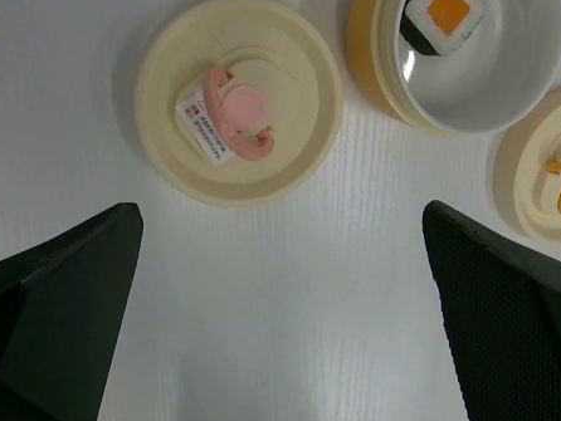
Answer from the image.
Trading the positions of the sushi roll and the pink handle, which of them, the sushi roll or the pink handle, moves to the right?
the pink handle

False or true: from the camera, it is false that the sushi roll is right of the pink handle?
false

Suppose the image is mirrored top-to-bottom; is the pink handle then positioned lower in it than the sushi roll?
no

